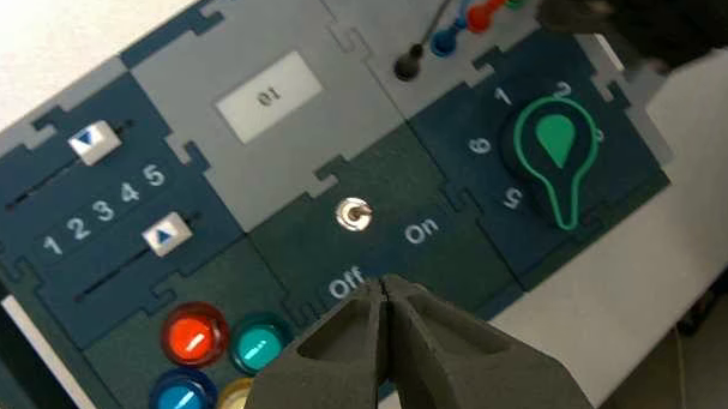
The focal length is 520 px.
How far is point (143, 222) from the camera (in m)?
0.258
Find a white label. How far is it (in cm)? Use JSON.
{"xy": [263, 100], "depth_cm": 26.3}
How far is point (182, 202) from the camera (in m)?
0.259
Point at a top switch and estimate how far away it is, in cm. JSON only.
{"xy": [94, 142], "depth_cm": 24.1}
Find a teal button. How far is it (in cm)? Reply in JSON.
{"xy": [259, 343], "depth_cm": 25.4}
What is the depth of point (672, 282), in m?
0.368
